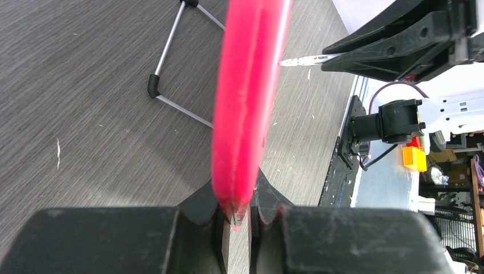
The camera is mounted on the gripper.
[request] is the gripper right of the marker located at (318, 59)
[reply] No.
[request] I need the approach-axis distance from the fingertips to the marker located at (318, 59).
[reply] About 0.165 m, forward only.
